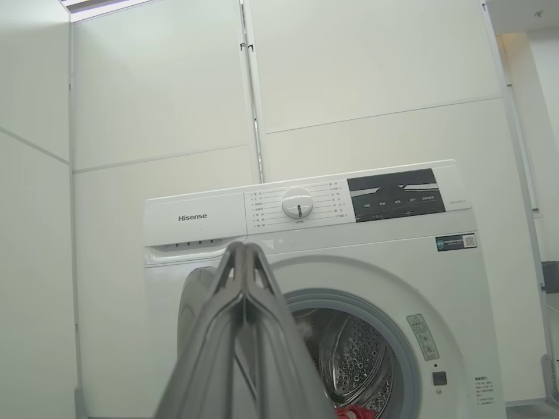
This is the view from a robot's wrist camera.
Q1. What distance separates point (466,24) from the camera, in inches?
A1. 40.0 inches

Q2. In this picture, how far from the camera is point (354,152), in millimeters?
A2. 1009 millimeters

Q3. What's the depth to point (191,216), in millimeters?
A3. 469 millimeters

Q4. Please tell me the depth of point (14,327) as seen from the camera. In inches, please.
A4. 28.8 inches

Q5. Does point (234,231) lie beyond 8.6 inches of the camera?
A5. Yes

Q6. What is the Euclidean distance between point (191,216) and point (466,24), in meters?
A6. 1.169 meters

